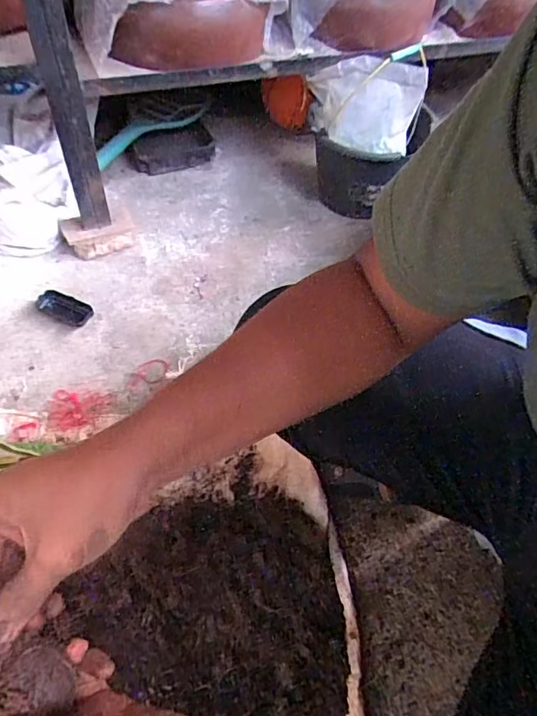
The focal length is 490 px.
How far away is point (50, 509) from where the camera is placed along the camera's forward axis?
28.0 cm

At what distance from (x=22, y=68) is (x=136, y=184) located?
40.9 cm

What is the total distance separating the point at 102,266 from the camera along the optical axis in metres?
1.015

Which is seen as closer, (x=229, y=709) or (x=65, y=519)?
(x=65, y=519)

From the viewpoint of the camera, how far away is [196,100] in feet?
3.890

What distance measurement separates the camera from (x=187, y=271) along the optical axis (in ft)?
3.391

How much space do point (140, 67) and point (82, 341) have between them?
494 millimetres

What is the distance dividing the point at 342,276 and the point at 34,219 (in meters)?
0.811

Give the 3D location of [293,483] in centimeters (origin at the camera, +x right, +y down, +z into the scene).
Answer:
(4.0, 19.7, 77.6)

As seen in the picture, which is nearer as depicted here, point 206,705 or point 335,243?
point 206,705

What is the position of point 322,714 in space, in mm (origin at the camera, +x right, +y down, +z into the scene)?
(69, 451, 626)

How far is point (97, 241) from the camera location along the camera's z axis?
100.6cm

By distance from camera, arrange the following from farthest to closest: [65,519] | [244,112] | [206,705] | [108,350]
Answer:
[244,112] → [108,350] → [206,705] → [65,519]

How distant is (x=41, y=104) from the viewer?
3.076ft

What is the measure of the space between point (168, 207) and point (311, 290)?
2.741 feet

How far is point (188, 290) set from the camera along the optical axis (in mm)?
1006

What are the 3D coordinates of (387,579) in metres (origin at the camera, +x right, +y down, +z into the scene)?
(0.177, 0.328, 0.734)

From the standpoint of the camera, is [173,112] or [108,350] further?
[173,112]

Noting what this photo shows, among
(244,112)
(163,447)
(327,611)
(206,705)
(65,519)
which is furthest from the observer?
(244,112)

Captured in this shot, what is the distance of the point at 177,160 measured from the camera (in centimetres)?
119.0

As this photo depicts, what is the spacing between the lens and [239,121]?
1.235 metres

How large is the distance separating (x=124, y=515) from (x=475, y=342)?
38.3 cm

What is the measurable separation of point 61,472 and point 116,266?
0.795 metres
